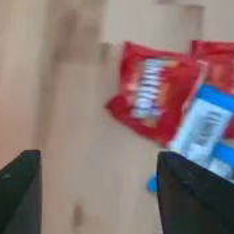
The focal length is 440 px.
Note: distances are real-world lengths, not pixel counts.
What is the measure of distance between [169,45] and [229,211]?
32.3 centimetres

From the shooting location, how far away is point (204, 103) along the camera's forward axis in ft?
1.17

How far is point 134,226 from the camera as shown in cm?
33.9

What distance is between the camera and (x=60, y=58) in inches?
15.52

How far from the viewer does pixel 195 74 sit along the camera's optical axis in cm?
36.7

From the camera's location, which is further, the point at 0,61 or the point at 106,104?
the point at 0,61

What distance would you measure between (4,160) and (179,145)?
0.14 m

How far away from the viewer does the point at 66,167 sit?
0.36m

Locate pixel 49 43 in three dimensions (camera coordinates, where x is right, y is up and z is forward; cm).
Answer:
(-6.4, 6.8, 40.1)

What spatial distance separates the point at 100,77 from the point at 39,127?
6.9 centimetres

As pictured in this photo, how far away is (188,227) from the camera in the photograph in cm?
9.0

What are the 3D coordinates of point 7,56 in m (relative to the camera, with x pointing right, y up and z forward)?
(-0.103, 0.057, 0.400)

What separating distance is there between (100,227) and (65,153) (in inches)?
2.59

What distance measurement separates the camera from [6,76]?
1.288 feet

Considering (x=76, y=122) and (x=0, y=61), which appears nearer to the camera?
(x=76, y=122)

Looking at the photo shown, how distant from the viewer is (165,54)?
37.8cm

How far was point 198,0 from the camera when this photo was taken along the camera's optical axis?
404 mm

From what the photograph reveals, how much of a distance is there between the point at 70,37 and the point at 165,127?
0.409 feet

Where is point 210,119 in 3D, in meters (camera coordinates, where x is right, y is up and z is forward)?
(0.070, -0.001, 0.351)

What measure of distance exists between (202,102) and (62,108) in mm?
115
